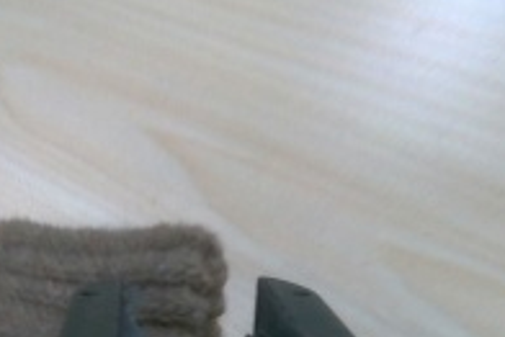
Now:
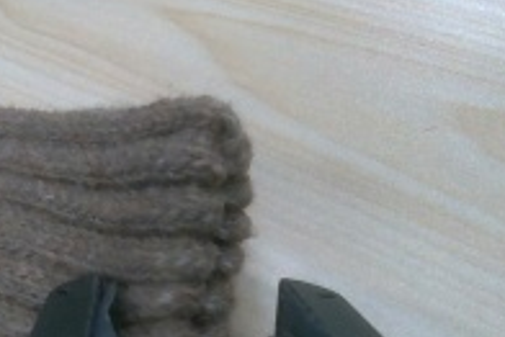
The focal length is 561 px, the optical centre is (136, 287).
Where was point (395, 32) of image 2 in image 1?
[342, 176]
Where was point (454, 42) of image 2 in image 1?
[388, 190]
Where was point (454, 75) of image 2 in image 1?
[387, 219]
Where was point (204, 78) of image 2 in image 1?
[184, 198]
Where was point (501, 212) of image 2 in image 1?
out of view
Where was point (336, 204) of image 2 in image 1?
hidden
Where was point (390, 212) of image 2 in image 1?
hidden
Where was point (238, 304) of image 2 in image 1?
out of view
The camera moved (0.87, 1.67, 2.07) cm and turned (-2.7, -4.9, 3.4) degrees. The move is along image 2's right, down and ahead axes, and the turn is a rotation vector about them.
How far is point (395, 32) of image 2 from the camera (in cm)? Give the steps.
Same point in image 1: (342, 176)
Lens distortion: small
Without the rotation = (342, 176) rotated by (2.7, 4.9, -3.4) degrees = (393, 130)
Disparity in y = 130 - 32 = 98 px
Pixels from centre = 130 - 287 = -157 px
Depth = (focal length × move down - pixels from centre × move ahead) / disparity = (561 × 1.67 - (-157) × 2.07) / 98 = (936.87 - (-324.99)) / 98 = 1261.86 / 98 = 12.9 cm
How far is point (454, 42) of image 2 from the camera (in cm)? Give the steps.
Same point in image 1: (388, 190)
Lens distortion: small
Without the rotation = (388, 190) rotated by (2.7, 4.9, -3.4) degrees = (444, 141)
Disparity in y = 141 - 42 = 99 px
Pixels from centre = 141 - 287 = -146 px
Depth = (focal length × move down - pixels from centre × move ahead) / disparity = (561 × 1.67 - (-146) × 2.07) / 99 = (936.87 - (-302.22)) / 99 = 1239.09 / 99 = 12.5 cm
